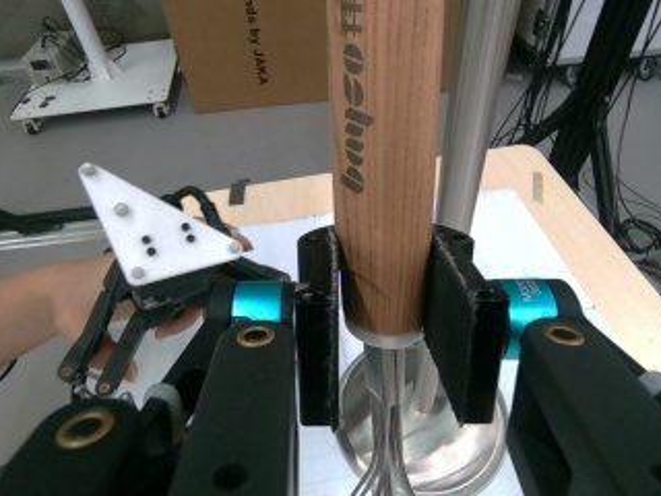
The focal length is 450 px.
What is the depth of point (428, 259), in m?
0.101
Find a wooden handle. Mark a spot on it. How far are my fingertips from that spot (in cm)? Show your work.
Where the fingertips would meet: at (369, 281), depth ≈ 11.2 cm
Wooden handle: at (385, 32), depth ≈ 8.1 cm
Ahead = object depth - fingertip depth = 8.1 - 11.2 = -3.1 cm
Right of the fingertips ≈ 0.0 cm
Down from the fingertips ≈ -4.7 cm
Distance = sqrt(ahead^2 + right^2 + down^2) = sqrt((-3.1)^2 + 0.0^2 + (-4.7)^2) = 5.6 cm
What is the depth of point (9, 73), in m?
2.376
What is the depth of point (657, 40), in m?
2.165
